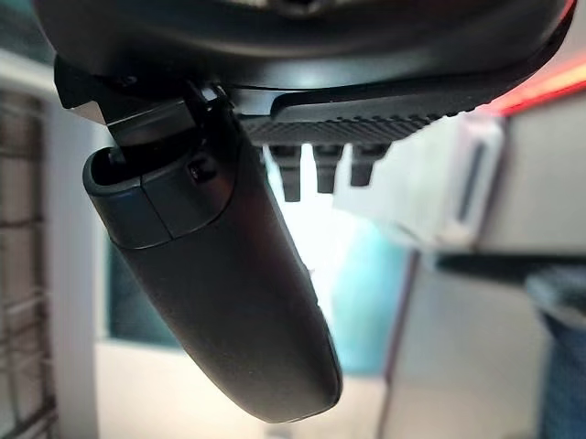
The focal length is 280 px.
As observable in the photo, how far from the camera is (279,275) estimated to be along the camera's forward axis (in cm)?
6.5

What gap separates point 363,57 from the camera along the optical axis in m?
0.048

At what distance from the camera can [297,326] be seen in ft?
0.230

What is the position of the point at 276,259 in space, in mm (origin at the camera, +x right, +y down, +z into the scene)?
(-3, 7, 64)

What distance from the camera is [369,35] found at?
44mm

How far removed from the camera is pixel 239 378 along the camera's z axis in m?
0.073

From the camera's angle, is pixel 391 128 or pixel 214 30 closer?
pixel 214 30

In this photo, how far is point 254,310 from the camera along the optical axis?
65mm

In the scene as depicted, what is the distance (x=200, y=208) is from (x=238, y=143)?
0.017 metres

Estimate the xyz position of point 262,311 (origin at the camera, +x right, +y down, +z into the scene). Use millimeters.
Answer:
(-7, 19, 65)

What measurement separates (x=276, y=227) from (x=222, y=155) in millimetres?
20

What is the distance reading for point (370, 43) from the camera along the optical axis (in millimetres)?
46

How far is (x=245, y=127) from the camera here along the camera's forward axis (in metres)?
0.079

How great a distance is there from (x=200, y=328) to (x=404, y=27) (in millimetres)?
71

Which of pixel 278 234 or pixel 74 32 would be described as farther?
pixel 278 234

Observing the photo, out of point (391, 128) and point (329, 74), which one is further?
point (391, 128)

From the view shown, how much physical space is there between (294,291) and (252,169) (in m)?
0.031

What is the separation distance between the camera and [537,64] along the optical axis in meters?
0.054

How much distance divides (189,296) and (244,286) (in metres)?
0.012

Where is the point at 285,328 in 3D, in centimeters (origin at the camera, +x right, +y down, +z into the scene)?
(-0.2, 2.5, 6.9)

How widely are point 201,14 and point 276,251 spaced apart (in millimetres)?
45
